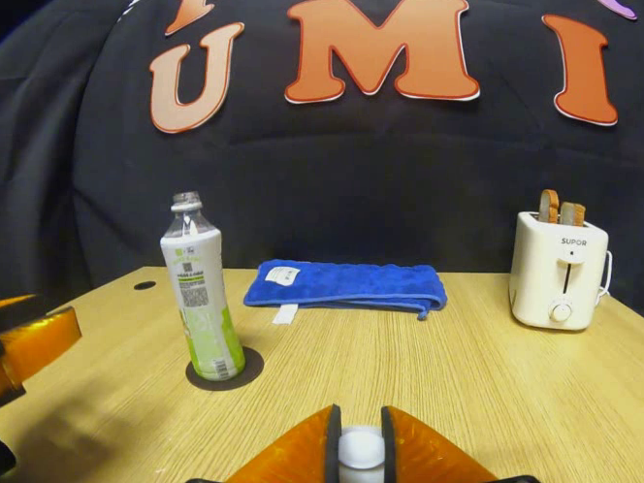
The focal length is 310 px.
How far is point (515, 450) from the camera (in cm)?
18.3
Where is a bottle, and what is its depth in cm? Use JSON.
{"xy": [192, 238], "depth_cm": 23.2}
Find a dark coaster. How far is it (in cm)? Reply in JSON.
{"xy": [240, 380], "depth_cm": 28.8}
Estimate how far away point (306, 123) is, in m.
0.526
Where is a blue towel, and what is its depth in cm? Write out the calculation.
Location: (390, 286)
Opposite edges: (251, 285), (445, 293)
Apparent size = √((445 − 251)² + (293 − 285)²) = 194 px
True size ≈ 32.4 cm
Depth = focal length × true size ÷ apparent size = 310 × 32.4 ÷ 194 = 51.8 cm
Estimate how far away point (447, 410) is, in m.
0.247
